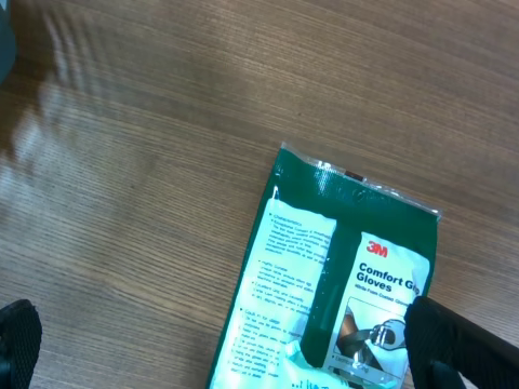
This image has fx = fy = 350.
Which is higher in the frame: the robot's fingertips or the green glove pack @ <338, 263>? The green glove pack @ <338, 263>.
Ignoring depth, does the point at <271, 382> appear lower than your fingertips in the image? Yes.
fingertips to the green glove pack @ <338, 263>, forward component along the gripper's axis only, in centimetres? 12.5 cm.
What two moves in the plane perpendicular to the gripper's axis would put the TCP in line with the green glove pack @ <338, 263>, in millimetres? Right 79 mm and down 75 mm.
